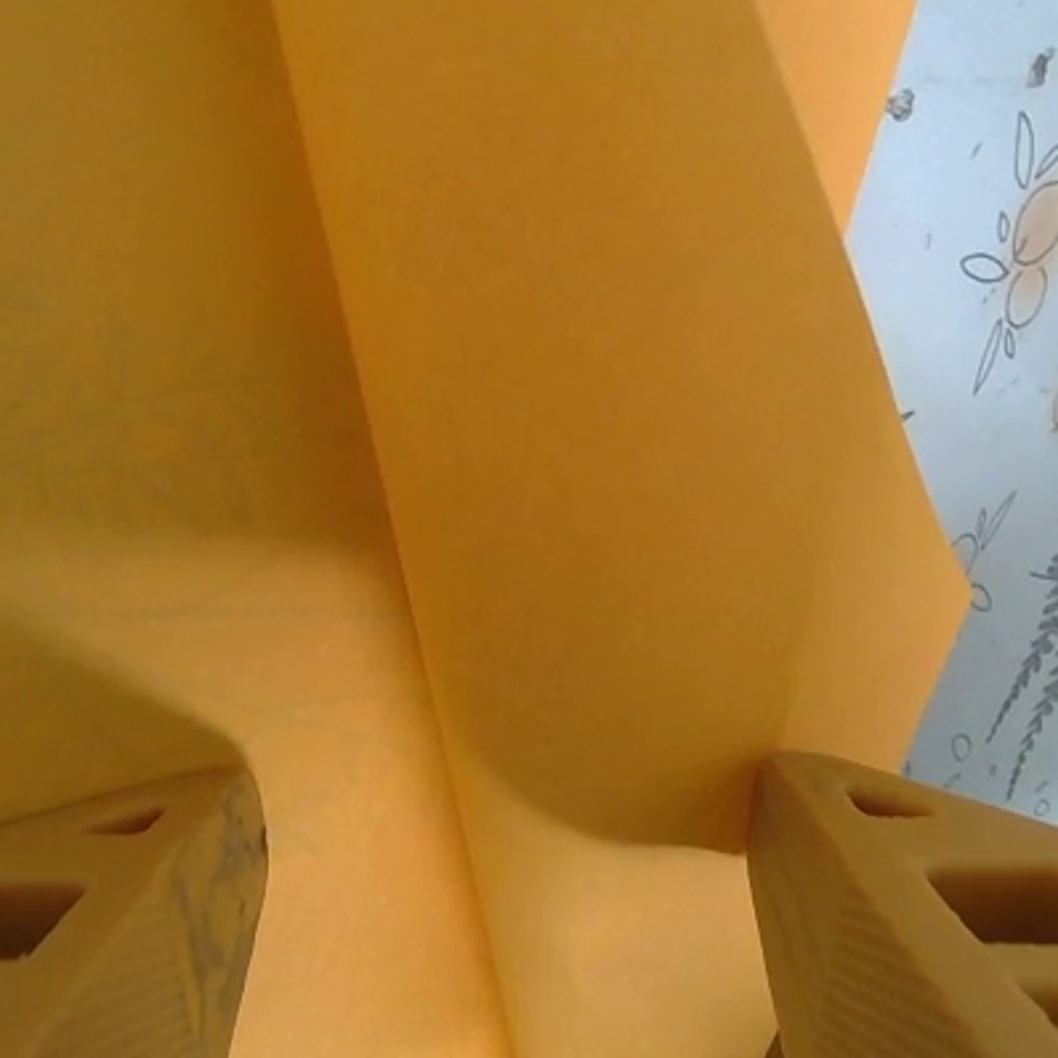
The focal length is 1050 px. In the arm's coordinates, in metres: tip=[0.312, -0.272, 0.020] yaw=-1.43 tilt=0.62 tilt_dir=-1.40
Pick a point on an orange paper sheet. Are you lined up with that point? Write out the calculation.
Orange paper sheet: pixel (19, 115)
Where the gripper would land if it went straight down: (491, 801)
Gap right in the picture: about -0.027 m
Gap up in the picture: about 0.062 m
Picture right, in the arm's axes = (cos(yaw), sin(yaw)) = (cos(-1.43), sin(-1.43)) = (0.140, -0.990)
Picture up, in the arm's axes = (-sin(yaw), cos(yaw)) = (0.990, 0.140)
Move = gap right * picture right + gap up * picture up = -0.027 * (0.140, -0.990) + 0.062 * (0.990, 0.140) = (0.058, 0.035) m
Goal = tip + move = (0.312, -0.272) + (0.058, 0.035) = (0.370, -0.237) m
Distance to move = sqrt(0.058^2 + 0.035^2) = 0.068 m
Lined up (within 0.02 m)? 0.068 >= 0.02, so no
